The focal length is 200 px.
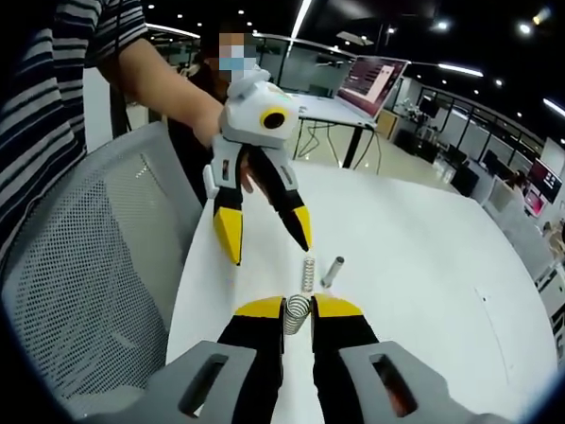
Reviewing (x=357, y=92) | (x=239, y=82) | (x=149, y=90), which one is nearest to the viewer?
(x=239, y=82)

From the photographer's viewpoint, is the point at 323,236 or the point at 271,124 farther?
the point at 323,236

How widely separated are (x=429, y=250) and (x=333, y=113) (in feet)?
1.523

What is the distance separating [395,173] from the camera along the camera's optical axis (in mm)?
2855

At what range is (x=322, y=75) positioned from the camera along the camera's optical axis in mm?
4264

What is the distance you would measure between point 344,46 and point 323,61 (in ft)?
2.589

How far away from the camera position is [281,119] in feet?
0.611

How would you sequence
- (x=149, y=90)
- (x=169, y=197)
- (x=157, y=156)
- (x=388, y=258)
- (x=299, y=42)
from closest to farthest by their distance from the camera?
(x=149, y=90) → (x=157, y=156) → (x=169, y=197) → (x=388, y=258) → (x=299, y=42)

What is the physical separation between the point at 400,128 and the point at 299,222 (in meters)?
5.279

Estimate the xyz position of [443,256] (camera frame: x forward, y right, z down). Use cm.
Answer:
(34.3, 36.9, 10.5)

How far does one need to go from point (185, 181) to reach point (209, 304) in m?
0.205

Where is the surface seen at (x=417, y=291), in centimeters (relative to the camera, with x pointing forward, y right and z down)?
(26.6, 22.8, 13.8)

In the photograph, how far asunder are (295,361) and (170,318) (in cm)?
17.1

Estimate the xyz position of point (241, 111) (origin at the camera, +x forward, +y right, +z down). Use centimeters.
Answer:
(17.3, -4.0, -9.6)

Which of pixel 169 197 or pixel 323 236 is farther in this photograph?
pixel 323 236

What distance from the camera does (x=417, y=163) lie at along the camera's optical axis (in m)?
3.693

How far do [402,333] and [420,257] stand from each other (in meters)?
0.187

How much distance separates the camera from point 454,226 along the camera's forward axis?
0.455 m

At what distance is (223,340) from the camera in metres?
0.064

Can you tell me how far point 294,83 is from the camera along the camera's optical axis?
175.29 inches

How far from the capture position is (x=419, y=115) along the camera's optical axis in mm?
3715

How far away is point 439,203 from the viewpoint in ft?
1.823

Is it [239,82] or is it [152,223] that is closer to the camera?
[239,82]
